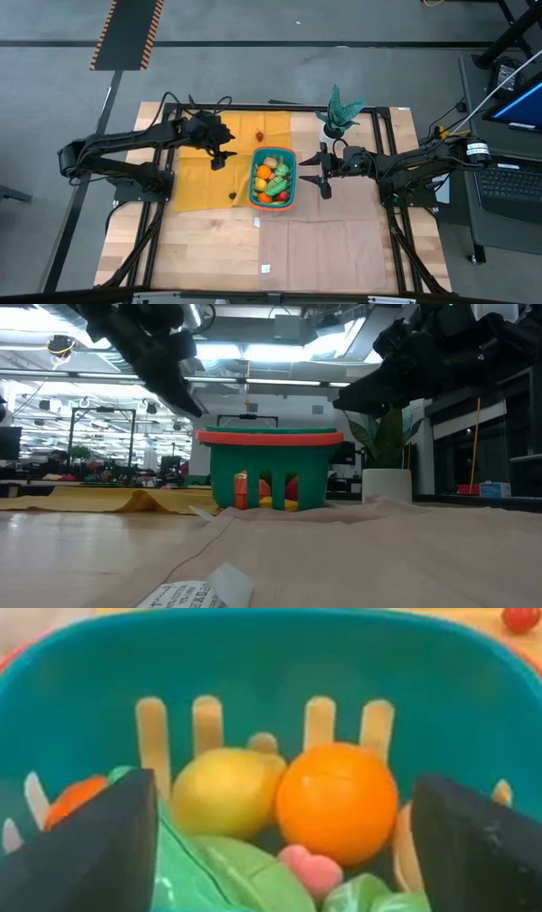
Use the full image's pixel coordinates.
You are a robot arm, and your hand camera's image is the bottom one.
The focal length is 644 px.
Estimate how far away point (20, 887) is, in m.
0.068
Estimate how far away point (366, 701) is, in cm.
28.6
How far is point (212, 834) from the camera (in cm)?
27.5
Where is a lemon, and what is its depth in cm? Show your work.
Position in the image: (220, 791)
Endpoints: (176, 784), (274, 798)
Span in the image = √((274 − 176)² + (798 − 784)²) = 99 px
Real span ≈ 4.3 cm
Depth = focal length × real span / span in the image = 644 × 4.3 / 99 = 28.0 cm
